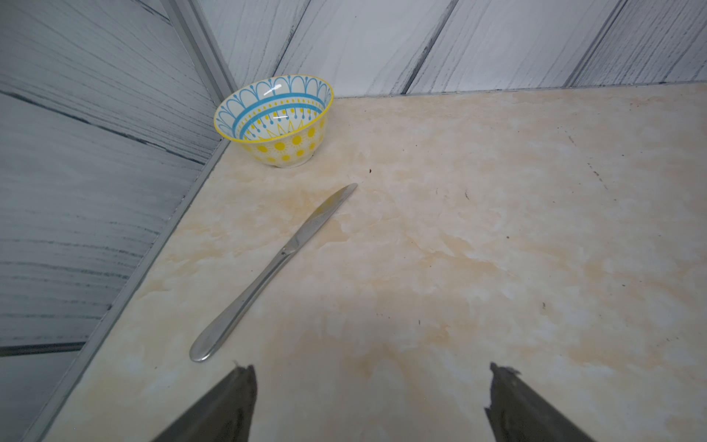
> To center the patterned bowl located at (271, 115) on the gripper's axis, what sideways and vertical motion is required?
10.9 centimetres to the left, 7.3 centimetres up
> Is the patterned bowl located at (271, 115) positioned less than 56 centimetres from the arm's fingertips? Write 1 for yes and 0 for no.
1
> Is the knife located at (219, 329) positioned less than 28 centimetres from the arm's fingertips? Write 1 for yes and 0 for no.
1
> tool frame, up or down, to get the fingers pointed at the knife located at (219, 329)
down
